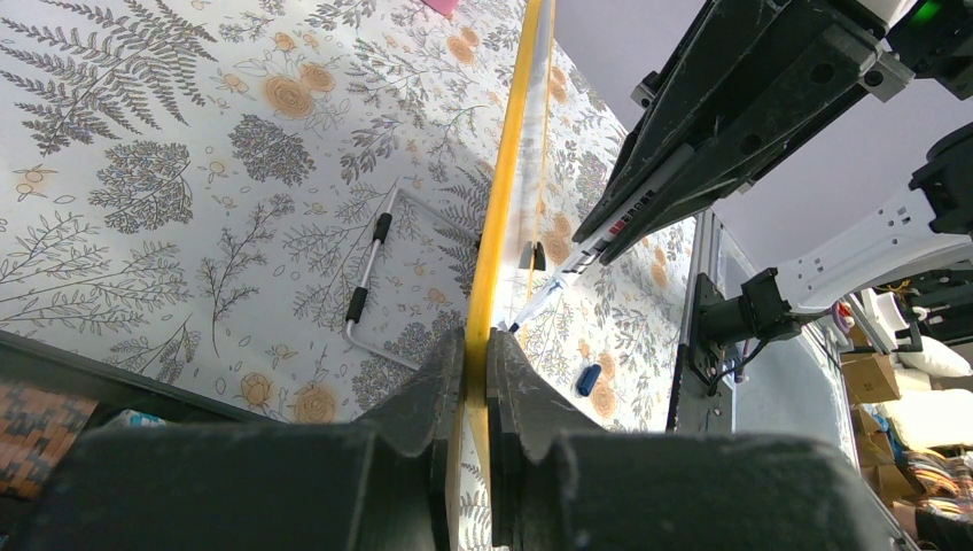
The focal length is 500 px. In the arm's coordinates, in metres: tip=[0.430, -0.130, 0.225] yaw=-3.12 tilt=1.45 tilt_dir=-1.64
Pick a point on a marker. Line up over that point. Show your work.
Marker: at (585, 253)
Going straight down, the gripper lands at: (264, 455)
Offset right in the image ≈ 0.066 m
Offset up in the image ≈ 0.068 m
Image right, in the arm's axes = (cos(yaw), sin(yaw)) = (cos(-3.12), sin(-3.12)) = (-1.000, -0.022)
Image up, in the arm's axes = (-sin(yaw), cos(yaw)) = (0.022, -1.000)
Move = offset right × image right + offset up × image up = 0.066 × (-1.000, -0.022) + 0.068 × (0.022, -1.000) = (-0.065, -0.069) m
Goal = tip + move = (0.430, -0.130) + (-0.065, -0.069) = (0.365, -0.199) m
Length of the move = √((-0.065)² + (-0.069)²) = 0.095 m
Lined up to begin with (within 0.02 m)? 0.095 ≥ 0.02, so no
